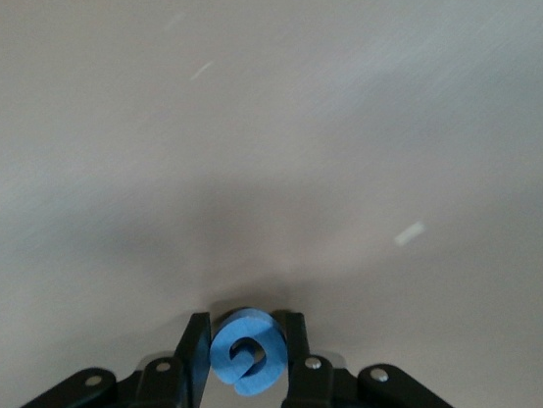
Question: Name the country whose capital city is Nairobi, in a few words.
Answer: Kenya

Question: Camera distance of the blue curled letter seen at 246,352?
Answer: 0.146 meters.

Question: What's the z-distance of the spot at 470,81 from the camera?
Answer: 0.152 meters.

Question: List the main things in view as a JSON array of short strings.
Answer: ["blue curled object", "black gripper fingers", "grey surface"]

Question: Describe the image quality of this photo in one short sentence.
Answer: The photo is dim and a little soft, with a dull grey surface showing blurry reflections.

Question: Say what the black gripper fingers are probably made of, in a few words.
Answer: Black plastic or painted metal

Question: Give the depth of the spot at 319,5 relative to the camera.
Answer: 0.149 meters.

